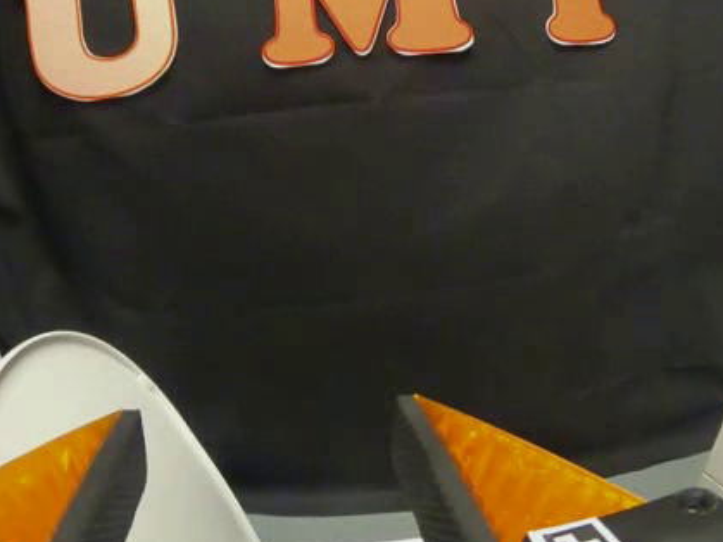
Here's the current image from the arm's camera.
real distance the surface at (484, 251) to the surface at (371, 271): 25 cm
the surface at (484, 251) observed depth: 118 cm
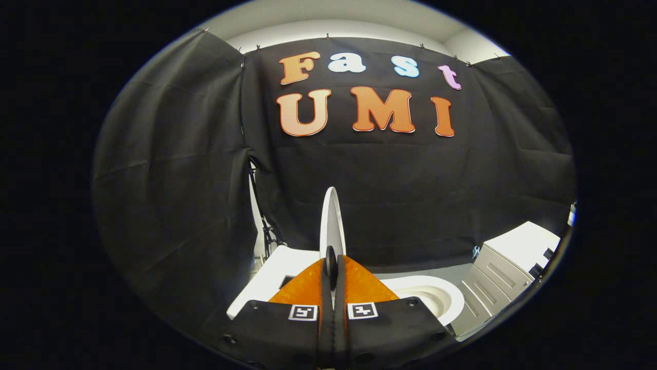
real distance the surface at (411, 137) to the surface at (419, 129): 9 cm
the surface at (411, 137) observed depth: 96 cm
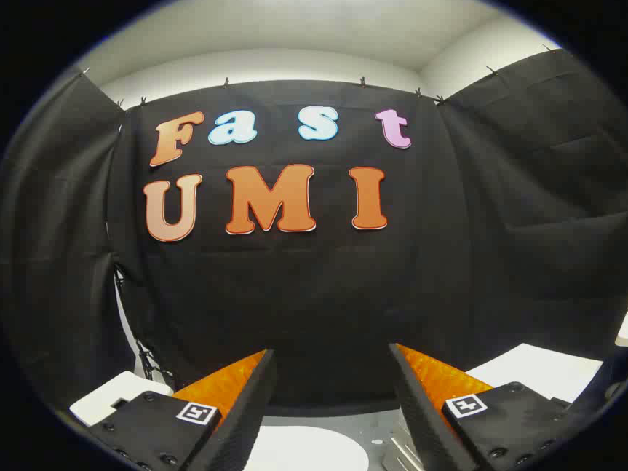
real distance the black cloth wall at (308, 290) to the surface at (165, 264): 77 cm
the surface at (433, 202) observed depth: 111 cm
